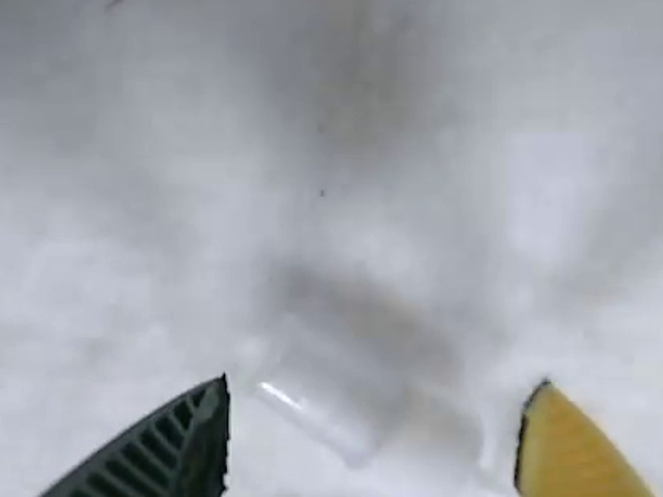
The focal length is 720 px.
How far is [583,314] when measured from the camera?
14.5 cm

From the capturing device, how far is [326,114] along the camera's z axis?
12.5 cm

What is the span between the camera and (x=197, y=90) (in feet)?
0.402

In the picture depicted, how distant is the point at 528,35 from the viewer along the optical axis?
0.119 m

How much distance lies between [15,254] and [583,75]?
0.109 meters

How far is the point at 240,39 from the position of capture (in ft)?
0.388

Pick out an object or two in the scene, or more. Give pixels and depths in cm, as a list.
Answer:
- white desk [3, 171]: 13.0 cm

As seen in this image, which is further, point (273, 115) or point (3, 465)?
point (3, 465)

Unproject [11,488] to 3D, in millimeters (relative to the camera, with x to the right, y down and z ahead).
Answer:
(-76, 57, 168)

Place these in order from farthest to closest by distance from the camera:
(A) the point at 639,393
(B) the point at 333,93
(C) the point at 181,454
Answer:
(A) the point at 639,393
(B) the point at 333,93
(C) the point at 181,454

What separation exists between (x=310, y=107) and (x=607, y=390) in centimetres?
8.6

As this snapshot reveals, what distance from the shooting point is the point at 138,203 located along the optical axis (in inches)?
5.24

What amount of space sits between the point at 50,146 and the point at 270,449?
82mm

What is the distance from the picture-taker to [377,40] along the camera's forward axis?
0.119m

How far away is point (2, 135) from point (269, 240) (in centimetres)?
5.2

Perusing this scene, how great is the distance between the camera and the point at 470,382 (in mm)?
153

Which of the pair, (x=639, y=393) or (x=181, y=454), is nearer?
(x=181, y=454)

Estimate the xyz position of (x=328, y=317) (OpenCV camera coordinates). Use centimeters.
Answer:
(-0.1, 1.4, 14.5)
